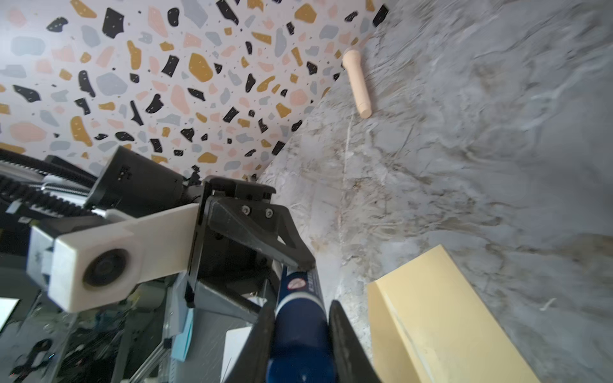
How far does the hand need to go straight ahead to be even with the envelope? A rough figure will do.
113 millimetres
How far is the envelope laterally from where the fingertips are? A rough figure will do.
Right 179 millimetres
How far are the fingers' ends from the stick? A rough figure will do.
15 millimetres
